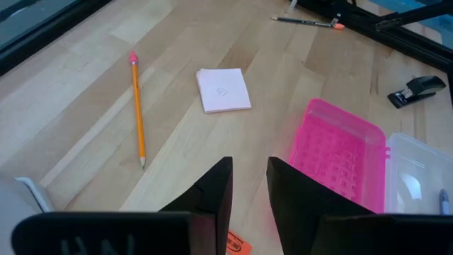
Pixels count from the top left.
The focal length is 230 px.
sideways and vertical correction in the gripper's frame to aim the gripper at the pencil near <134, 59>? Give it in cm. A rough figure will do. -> left: 16 centimetres, then up: 4 centimetres
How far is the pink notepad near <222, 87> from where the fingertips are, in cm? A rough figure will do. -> 28 centimetres
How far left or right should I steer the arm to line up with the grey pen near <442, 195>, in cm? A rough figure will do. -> right: 33 centimetres
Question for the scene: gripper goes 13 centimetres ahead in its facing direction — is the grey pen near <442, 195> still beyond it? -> yes
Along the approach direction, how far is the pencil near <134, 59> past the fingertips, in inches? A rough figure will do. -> 11 inches
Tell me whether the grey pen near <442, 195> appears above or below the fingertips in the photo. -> below
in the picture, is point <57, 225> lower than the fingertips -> yes
